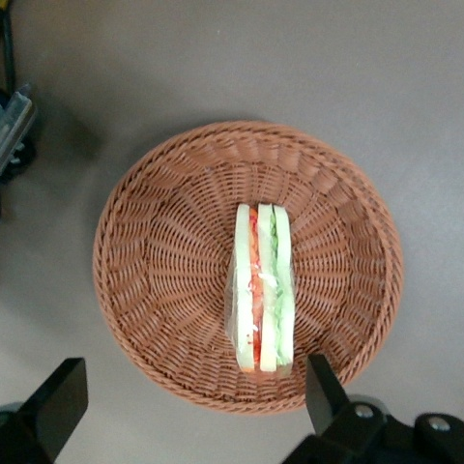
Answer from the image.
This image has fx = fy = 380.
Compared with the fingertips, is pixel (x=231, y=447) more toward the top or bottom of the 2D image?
Pixel (x=231, y=447) is closer to the bottom edge than the fingertips.
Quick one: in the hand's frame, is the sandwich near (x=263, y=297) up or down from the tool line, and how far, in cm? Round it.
Move 2cm down.
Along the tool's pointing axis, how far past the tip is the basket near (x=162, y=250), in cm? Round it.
Estimated 24cm.
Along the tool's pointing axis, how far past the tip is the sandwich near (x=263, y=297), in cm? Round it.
Estimated 14cm.
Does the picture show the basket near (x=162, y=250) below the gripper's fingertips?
No.
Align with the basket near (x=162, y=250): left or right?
Left, that's it.
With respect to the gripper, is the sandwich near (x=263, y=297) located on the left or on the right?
Hmm, right.
